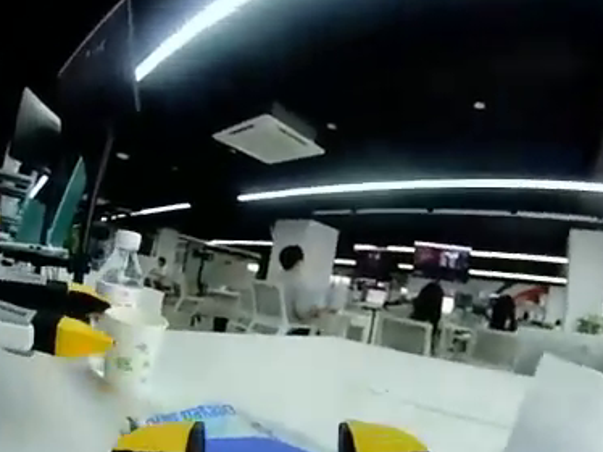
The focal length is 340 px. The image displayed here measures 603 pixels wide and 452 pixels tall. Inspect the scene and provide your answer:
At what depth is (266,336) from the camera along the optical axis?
1.00m

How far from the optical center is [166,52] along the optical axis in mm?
2446

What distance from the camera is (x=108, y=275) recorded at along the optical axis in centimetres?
35.1

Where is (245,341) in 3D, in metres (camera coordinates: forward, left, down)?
(0.835, 0.141, 0.296)

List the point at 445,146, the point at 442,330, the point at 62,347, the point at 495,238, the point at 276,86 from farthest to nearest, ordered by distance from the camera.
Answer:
the point at 495,238 > the point at 445,146 > the point at 276,86 > the point at 442,330 > the point at 62,347

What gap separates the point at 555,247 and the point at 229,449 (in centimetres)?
558.9

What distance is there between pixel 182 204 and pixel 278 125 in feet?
8.88

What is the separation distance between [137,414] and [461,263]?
337.2 centimetres

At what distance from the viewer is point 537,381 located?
11.0 cm

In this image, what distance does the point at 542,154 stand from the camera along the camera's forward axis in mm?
3061

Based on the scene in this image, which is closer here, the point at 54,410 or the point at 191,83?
the point at 54,410

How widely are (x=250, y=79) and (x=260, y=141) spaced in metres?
0.84

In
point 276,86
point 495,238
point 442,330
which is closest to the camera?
point 442,330

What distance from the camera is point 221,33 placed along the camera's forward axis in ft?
8.19

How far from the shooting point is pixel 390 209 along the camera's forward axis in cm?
535.7

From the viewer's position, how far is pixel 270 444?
8.99 inches

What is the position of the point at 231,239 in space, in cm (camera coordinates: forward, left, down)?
(510.7, 105.7, 20.1)

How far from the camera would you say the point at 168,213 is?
16.734 ft

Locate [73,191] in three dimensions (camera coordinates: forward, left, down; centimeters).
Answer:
(79.3, 62.4, -11.7)

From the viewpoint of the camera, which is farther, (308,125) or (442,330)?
(308,125)

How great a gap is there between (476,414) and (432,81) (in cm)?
288.0

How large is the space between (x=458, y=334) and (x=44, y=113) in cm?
305.1

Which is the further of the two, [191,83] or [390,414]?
[191,83]
